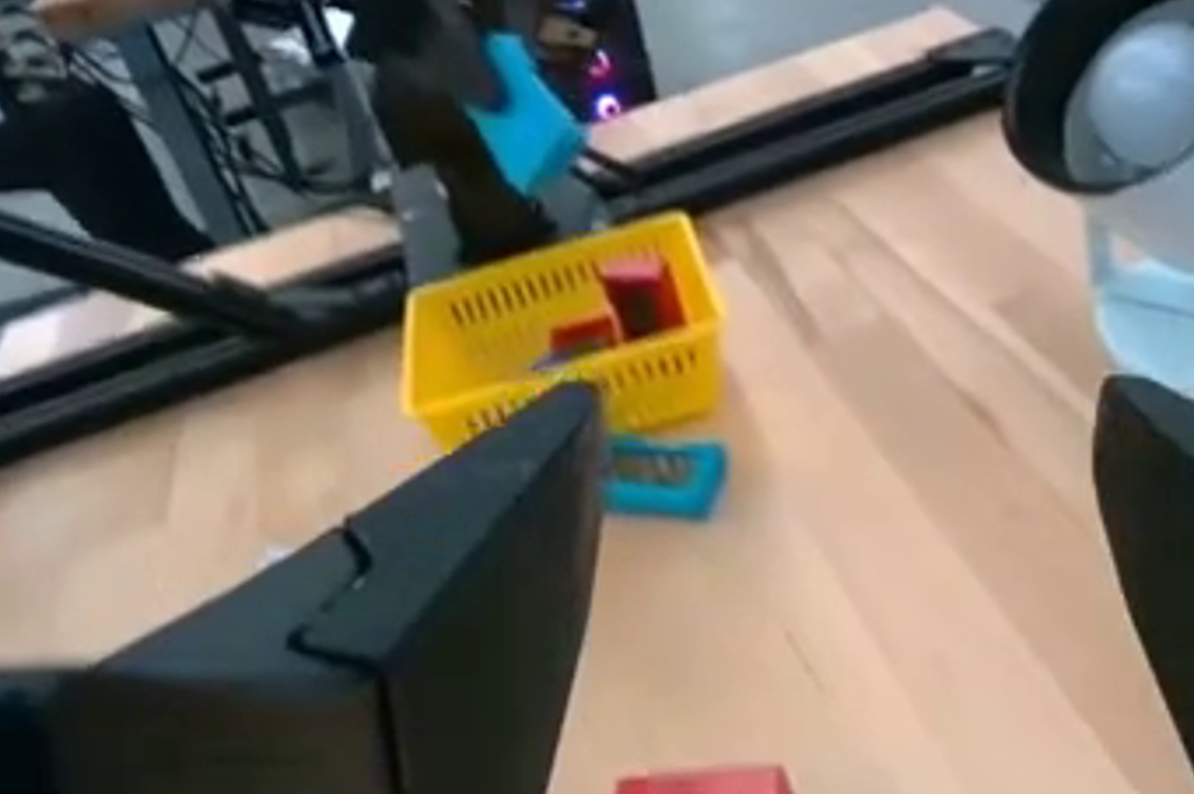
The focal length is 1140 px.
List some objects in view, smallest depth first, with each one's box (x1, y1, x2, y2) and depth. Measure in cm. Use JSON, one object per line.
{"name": "red block", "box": [599, 259, 683, 339], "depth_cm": 56.8}
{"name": "yellow plastic basket", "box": [403, 213, 721, 448], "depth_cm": 61.0}
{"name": "red block", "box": [550, 311, 620, 360], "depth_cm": 61.2}

